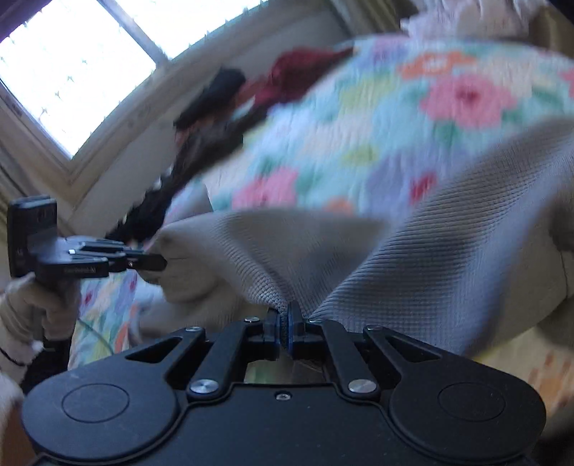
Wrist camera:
Operator: Range to the dark red cloth at <298, 79>? Give it in cm. Return JSON.
Robot: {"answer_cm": 62.3}
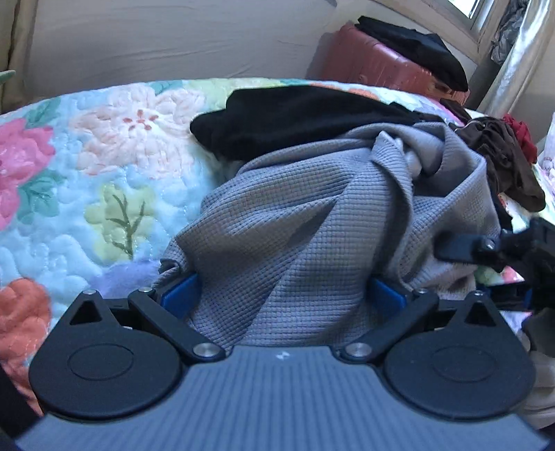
Operator: Range to the point at <314, 267>? Give it in cm. Return JSON.
Robot: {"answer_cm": 11.0}
